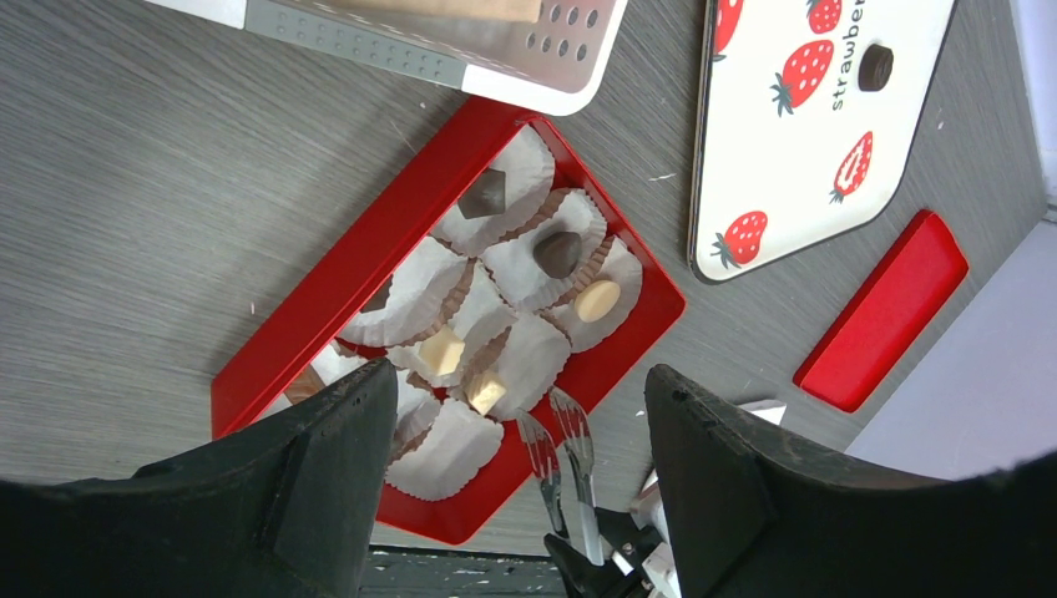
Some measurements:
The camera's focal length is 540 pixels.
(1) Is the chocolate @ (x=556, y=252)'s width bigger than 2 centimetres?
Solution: yes
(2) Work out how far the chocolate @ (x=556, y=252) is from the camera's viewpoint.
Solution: 36.2 centimetres.
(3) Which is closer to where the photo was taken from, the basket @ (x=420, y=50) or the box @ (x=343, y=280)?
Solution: Going with the basket.
